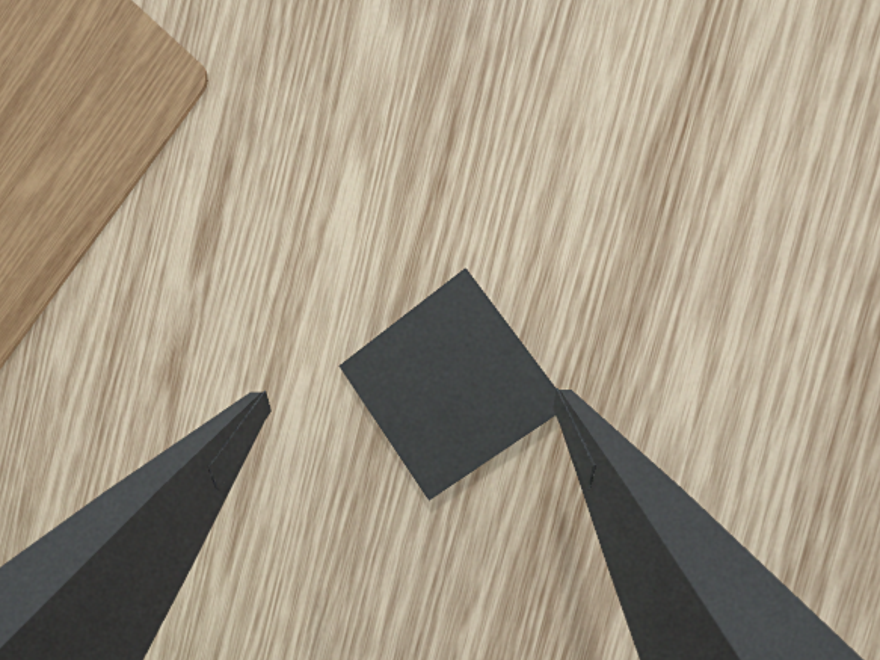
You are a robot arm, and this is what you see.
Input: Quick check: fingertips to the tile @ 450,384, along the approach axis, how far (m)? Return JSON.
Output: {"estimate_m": 0.025}
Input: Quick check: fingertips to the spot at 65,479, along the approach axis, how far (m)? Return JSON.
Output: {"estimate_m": 0.034}
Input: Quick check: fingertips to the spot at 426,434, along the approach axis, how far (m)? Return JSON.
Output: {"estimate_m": 0.016}
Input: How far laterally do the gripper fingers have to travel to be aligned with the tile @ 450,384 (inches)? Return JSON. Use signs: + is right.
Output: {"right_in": 0.6}
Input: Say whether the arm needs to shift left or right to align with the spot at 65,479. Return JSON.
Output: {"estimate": "left"}
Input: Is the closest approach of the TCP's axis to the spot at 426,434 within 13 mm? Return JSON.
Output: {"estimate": false}
